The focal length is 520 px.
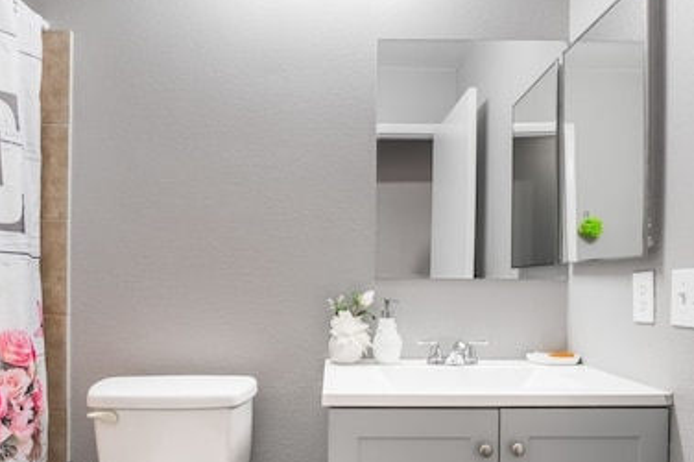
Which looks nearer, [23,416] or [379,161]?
[23,416]

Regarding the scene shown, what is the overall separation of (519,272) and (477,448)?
70 centimetres

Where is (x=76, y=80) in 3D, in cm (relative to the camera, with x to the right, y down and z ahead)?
(-87, -47, 170)

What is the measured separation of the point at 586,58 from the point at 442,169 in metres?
0.49

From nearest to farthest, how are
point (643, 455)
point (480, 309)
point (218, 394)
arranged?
1. point (643, 455)
2. point (218, 394)
3. point (480, 309)

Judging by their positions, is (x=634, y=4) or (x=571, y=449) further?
(x=634, y=4)

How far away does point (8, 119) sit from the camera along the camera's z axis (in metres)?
1.39

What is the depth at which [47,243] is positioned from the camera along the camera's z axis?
5.27 feet

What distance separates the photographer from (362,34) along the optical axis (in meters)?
1.77

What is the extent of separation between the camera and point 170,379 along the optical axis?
58.6 inches

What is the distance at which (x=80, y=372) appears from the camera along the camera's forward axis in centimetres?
159

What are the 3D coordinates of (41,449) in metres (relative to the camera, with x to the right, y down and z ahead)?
(-0.91, 0.65, 1.44)

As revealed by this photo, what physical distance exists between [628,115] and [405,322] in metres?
0.83

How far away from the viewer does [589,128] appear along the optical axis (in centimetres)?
151

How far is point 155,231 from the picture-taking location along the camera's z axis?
165cm

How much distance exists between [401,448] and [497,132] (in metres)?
1.05

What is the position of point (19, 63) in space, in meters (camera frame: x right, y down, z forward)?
(-0.92, -0.46, 1.47)

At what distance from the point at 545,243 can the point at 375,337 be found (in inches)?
24.0

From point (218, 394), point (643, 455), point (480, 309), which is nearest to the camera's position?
point (643, 455)

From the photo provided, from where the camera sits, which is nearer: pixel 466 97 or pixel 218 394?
pixel 218 394

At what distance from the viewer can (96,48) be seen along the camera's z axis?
5.61ft

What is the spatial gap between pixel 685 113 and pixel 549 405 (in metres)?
0.71

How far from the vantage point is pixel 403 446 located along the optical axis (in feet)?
3.73
